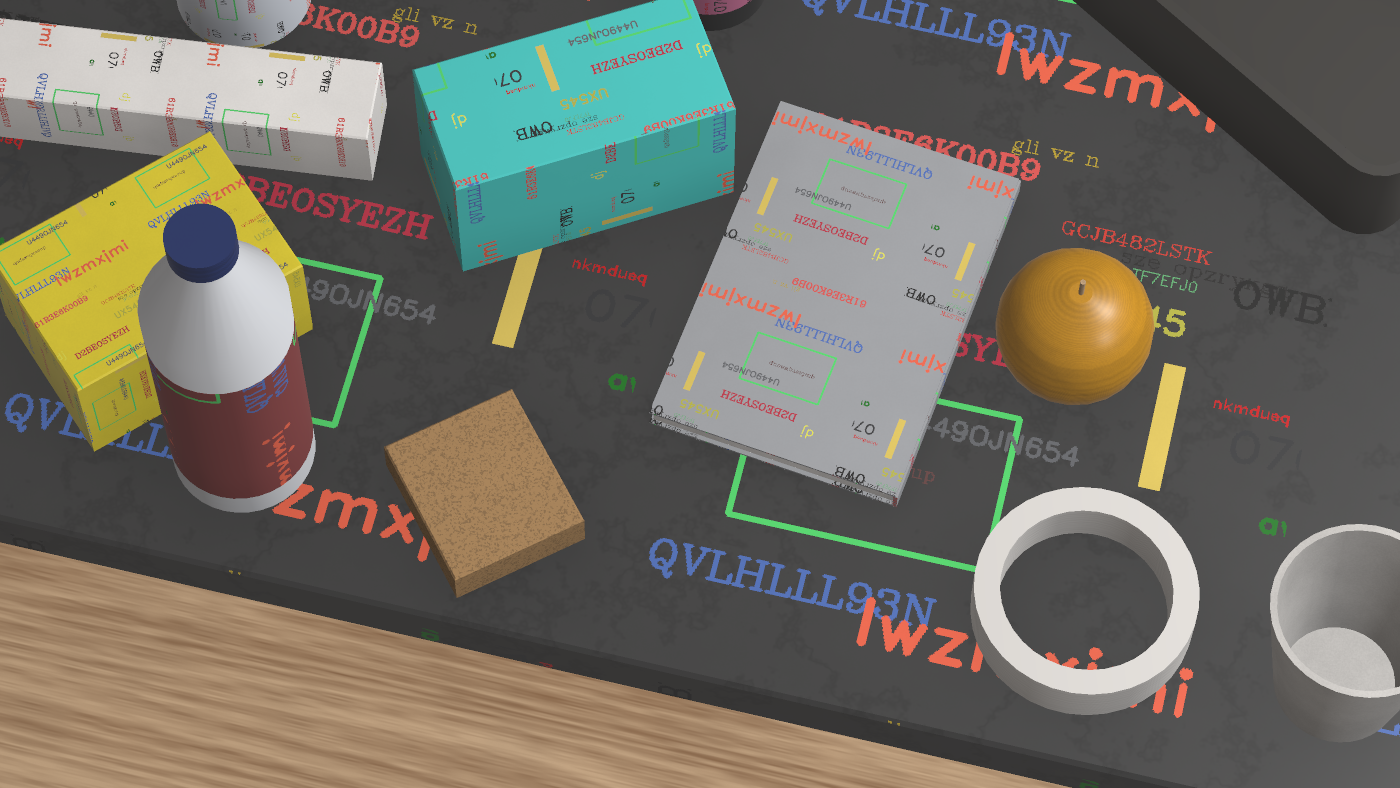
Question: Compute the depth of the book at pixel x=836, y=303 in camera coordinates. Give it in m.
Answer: around 1.92m

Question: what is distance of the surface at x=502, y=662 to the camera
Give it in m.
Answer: around 2.87m

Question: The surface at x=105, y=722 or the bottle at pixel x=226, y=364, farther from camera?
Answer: the surface at x=105, y=722

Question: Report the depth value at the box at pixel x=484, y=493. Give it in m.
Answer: around 1.86m

